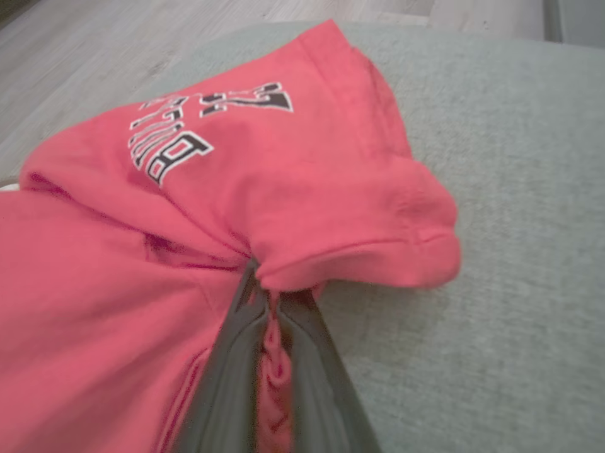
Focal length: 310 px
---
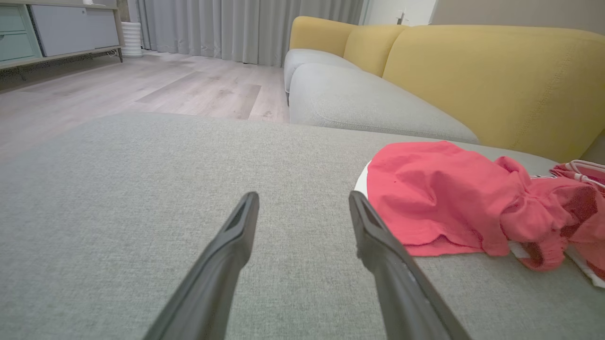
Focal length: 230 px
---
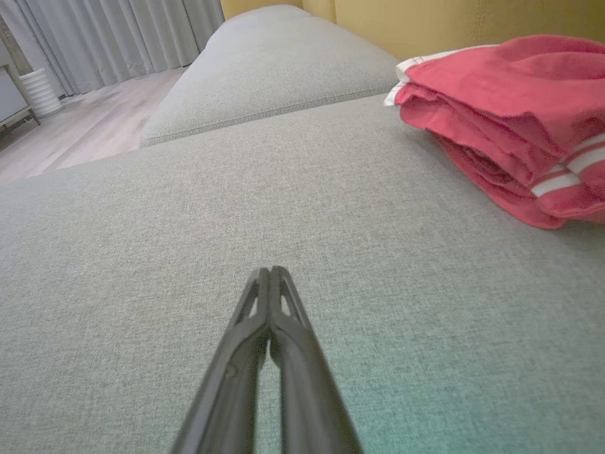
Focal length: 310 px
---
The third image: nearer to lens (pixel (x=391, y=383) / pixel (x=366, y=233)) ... pixel (x=391, y=383)
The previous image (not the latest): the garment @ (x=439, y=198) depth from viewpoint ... 22.6 centimetres
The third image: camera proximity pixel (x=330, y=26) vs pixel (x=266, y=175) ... pixel (x=266, y=175)
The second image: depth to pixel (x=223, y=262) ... 7.0 centimetres
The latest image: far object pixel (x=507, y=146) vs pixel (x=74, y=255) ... pixel (x=74, y=255)
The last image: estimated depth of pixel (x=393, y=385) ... 12.9 centimetres
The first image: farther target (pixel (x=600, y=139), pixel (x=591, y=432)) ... pixel (x=600, y=139)
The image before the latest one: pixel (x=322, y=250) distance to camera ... 19.3 centimetres
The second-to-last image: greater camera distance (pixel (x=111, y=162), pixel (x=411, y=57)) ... pixel (x=411, y=57)
